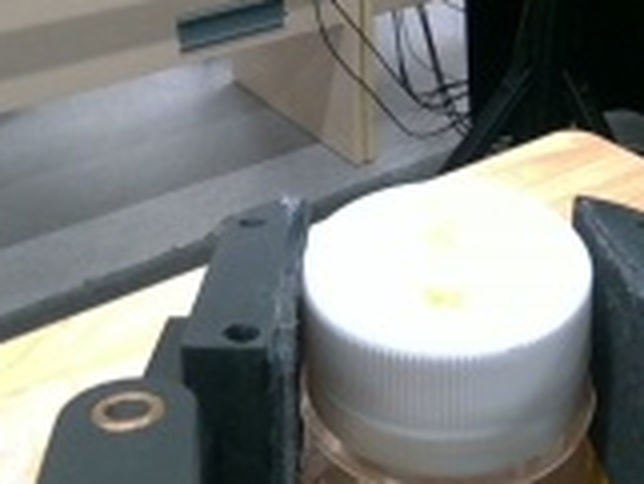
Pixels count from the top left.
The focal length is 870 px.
distance from camera to the point at (x=638, y=22)? Roughly is fine.
1.6 meters
Distance of the point at (x=502, y=86) relative to the point at (x=614, y=426)? Roughly is fine.
1.6 meters
Estimate the true distance between the bottle at (x=446, y=402) and the point at (x=222, y=178). Roughly is fine.
1.8 meters
The point at (x=134, y=186) to the point at (x=634, y=50), how far? Roughly is fine.
1.0 meters
Find the difference in distance from the camera, the point at (x=502, y=86) versus the bottle at (x=446, y=402). Roughly is fine.
1.5 meters
How far from the point at (x=638, y=22) is the point at (x=30, y=310)? Roughly is fine.
1.2 meters
The point at (x=614, y=426) and the point at (x=222, y=178): which one is nearer to the camera?
The point at (x=614, y=426)
Depth estimate for the point at (x=134, y=186), please. Roughly is fine.
1.8 meters
